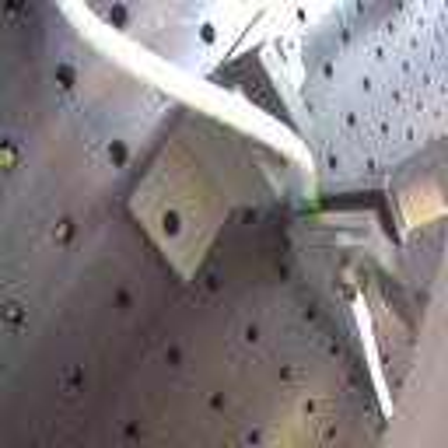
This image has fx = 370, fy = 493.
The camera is 4.4 inches above the table.
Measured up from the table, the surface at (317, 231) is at 1.1 inches.
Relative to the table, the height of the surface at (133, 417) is 0.0 inches.
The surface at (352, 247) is 1.9 inches above the table.
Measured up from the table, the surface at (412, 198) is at 2.3 inches.
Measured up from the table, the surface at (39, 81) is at 0.0 inches.
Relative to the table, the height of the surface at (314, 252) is 0.9 inches.
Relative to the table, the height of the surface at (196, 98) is 1.4 inches.
